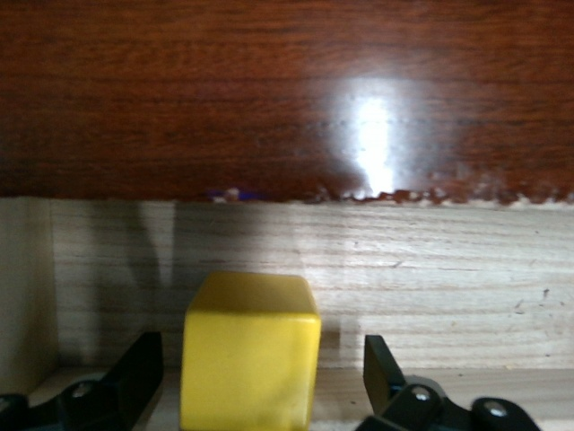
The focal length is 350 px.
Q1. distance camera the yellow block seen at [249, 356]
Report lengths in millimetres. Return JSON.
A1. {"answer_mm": 127}

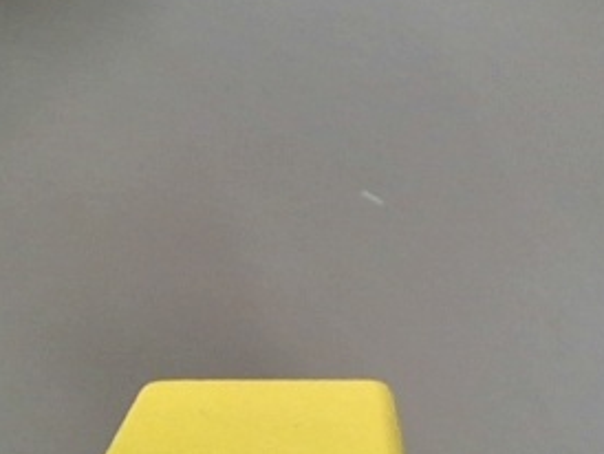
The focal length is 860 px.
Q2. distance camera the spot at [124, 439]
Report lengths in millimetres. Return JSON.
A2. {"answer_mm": 145}

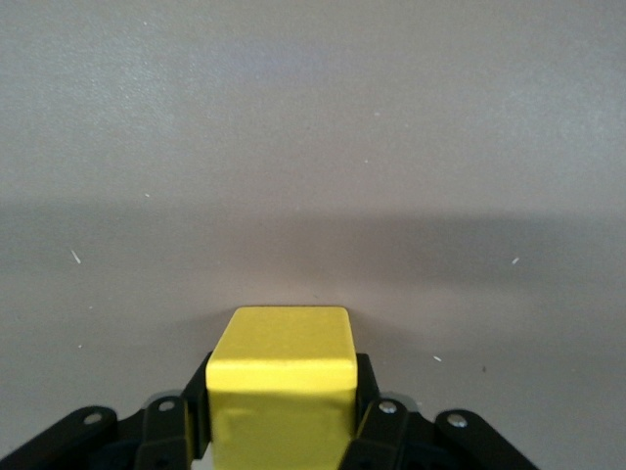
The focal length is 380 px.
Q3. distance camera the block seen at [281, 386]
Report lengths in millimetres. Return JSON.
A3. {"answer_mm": 123}

